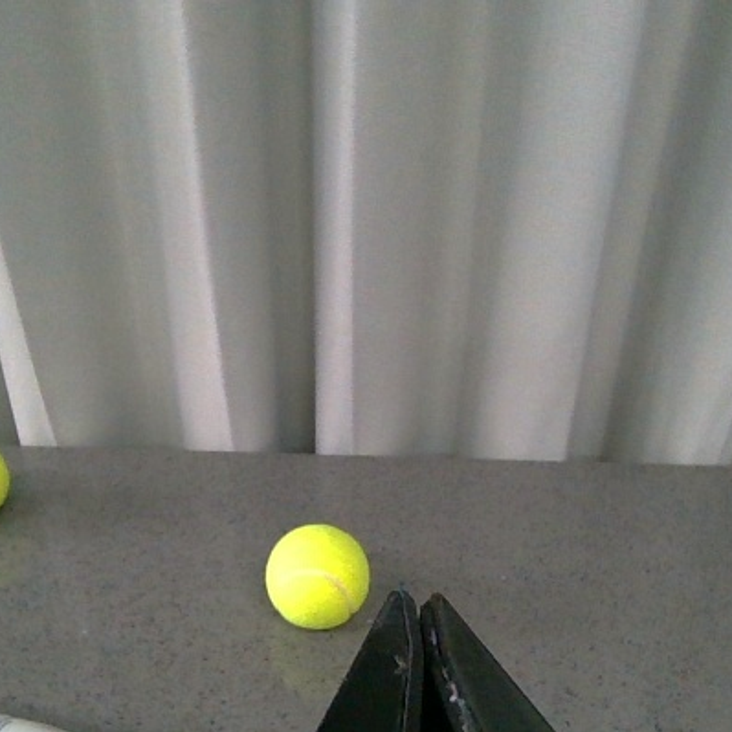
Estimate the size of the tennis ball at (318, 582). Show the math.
Physical size: about 6.5 cm
Opposite edges: (318, 525), (318, 628)
Size in pixels = 628 - 525 = 103 px
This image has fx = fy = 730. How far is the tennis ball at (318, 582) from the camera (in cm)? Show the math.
Distance from the camera = focal length * physical size / size in pixels = 730 * 6.5 / 103 = 46.1 cm
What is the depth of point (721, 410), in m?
0.656
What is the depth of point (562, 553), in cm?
56.5
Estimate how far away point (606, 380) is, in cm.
67.8
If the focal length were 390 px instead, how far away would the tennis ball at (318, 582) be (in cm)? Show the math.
Distance from the camera = focal length * physical size / size in pixels = 390 * 6.5 / 103 = 24.6 cm
